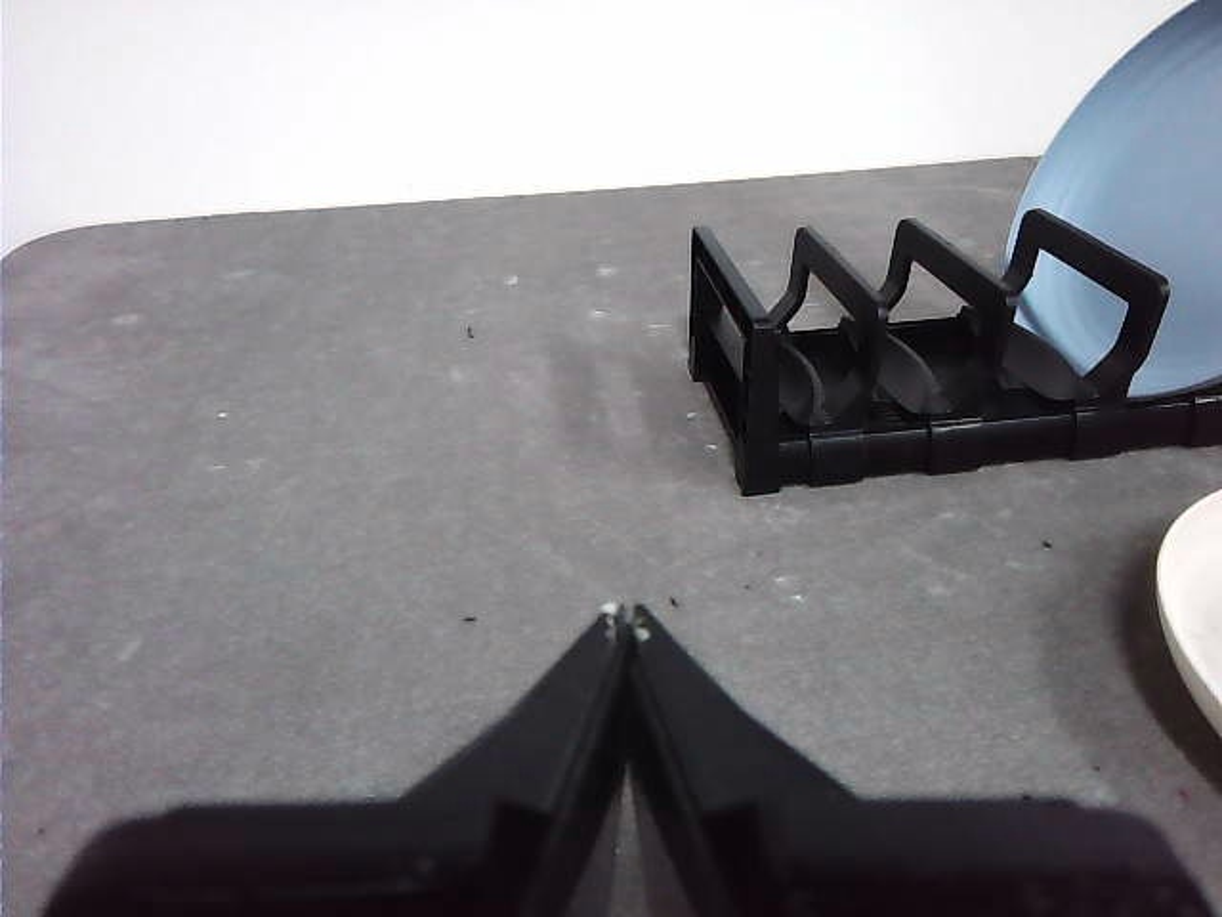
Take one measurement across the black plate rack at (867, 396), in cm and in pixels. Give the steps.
Real size ≈ 20.5 cm
Edge pixels: (689, 363), (1155, 338)
Apparent size = √((1155 − 689)² + (363 − 338)²) = 467 px
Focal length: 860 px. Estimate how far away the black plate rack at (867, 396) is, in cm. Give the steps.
Depth = focal length × real size ÷ apparent size = 860 × 20.5 ÷ 467 = 37.8 cm
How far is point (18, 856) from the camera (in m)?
0.230
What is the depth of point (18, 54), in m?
0.646
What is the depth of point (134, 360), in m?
0.485
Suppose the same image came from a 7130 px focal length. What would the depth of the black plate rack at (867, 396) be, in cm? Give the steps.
Depth = focal length × real size ÷ apparent size = 7130 × 20.5 ÷ 467 = 313.0 cm
